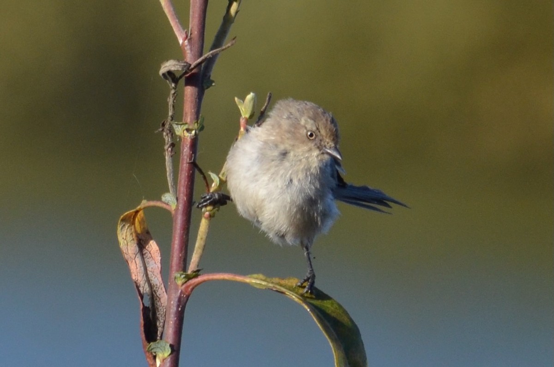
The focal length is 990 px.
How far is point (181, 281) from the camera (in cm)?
30.6
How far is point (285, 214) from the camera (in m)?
0.495
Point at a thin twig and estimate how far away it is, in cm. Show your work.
Location: (170, 139)
Endpoints: (170, 82), (173, 196)
Span in the image = √((173 - 170)² + (196 - 82)²) = 114 px
True span ≈ 3.7 cm
Distance from the camera = focal length × true span / span in the image = 990 × 3.7 / 114 = 32.1 cm
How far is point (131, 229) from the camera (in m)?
0.347
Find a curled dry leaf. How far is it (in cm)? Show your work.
Location: (144, 272)
Endpoints: (132, 210), (157, 339)
Span in the image = √((157 - 132)² + (339 - 210)²) = 131 px
True span ≈ 4.5 cm
Distance from the camera = focal length × true span / span in the image = 990 × 4.5 / 131 = 34.0 cm
